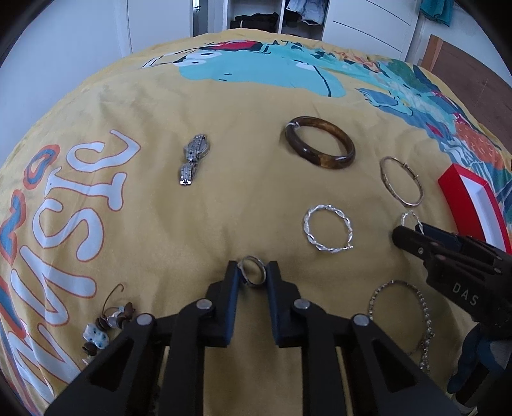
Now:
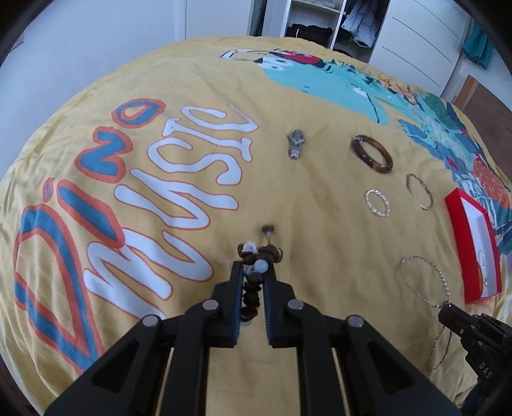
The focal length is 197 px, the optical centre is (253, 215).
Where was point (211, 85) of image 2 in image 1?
[107, 108]
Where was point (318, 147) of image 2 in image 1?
[223, 155]
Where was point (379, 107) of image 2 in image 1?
[330, 78]
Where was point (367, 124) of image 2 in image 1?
[310, 100]
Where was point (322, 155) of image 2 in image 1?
[228, 167]
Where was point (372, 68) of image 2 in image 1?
[325, 44]
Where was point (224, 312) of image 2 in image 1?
on the gripper
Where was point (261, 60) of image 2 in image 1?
[183, 59]
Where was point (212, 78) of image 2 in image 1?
[113, 98]
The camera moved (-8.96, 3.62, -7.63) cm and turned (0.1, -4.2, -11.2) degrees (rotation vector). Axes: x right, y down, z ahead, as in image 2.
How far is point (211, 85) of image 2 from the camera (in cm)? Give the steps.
In image 1: (107, 108)
Lens distortion: too large to triangulate
Estimated depth ≈ 28.8 cm
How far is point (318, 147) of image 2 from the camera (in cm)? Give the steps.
In image 1: (223, 155)
Lens distortion: too large to triangulate
Estimated depth ≈ 24.0 cm
